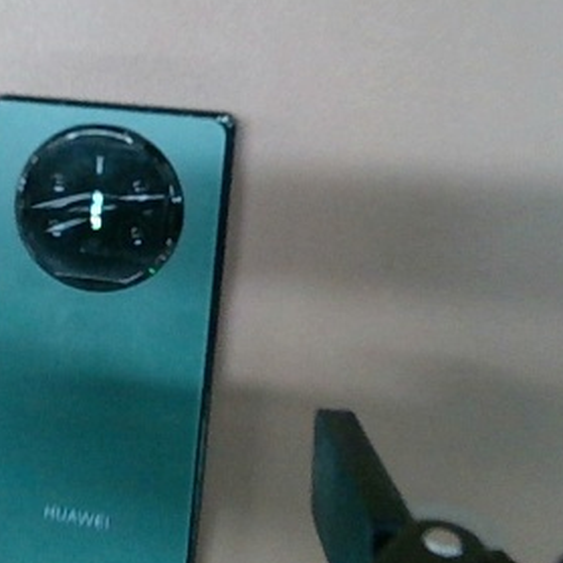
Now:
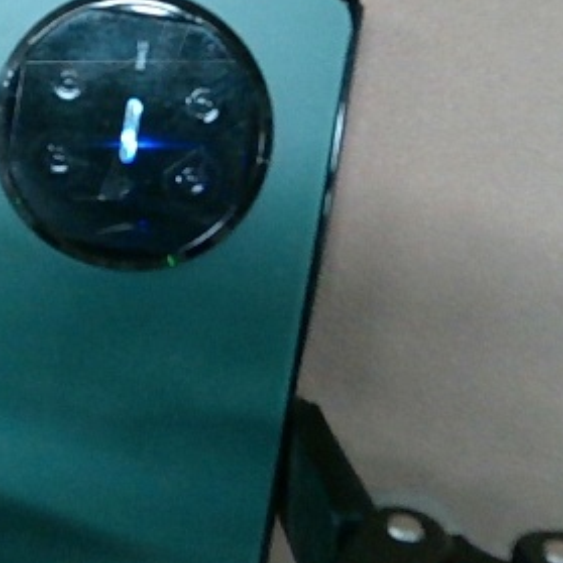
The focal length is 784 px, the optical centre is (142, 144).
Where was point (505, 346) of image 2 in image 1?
[332, 274]
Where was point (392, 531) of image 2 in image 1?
on the gripper
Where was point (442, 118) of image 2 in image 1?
[253, 144]
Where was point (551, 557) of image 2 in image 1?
on the gripper
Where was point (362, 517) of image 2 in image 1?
on the gripper
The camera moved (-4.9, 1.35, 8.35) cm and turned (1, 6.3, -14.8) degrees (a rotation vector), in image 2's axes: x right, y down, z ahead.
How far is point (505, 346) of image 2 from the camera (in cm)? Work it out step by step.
Same point in image 1: (332, 274)
Lens distortion: small
With the camera's turn undone = (332, 274) rotated by (-1, -6.3, 14.8) degrees = (204, 318)
Shift in x = 204 - 505 = -301 px
Pixels from centre = 204 - 142 = 62 px
Depth = (focal length × move right - pixels from centre × move ahead) / shift = (784 × (-4.9) - 62 × 8.35) / (-301) = (-3841.6 - 517.7) / (-301) = -4359.3 / (-301) = 14.5 cm
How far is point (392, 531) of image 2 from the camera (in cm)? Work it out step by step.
Same point in image 1: it moves with the camera, so can't triangulate
Estimated depth ≈ 10.6 cm
